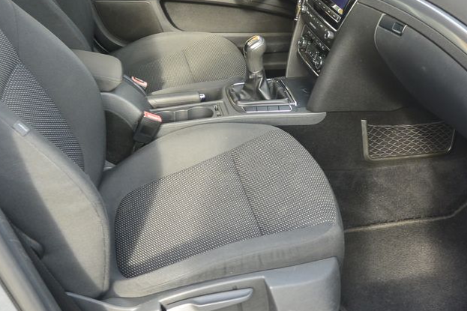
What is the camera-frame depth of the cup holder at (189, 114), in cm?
137.7
